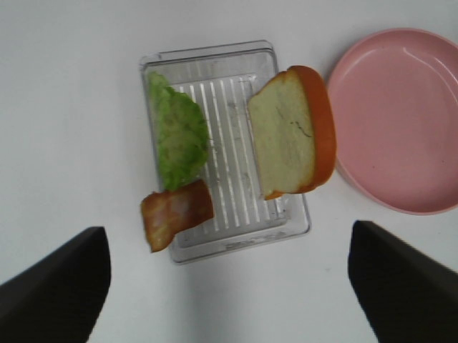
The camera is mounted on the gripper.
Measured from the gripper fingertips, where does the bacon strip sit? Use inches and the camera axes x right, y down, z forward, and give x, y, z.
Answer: (-2.2, 0.4, 6.7)
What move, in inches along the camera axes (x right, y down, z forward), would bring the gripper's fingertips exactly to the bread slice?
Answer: (2.0, -2.7, 6.4)
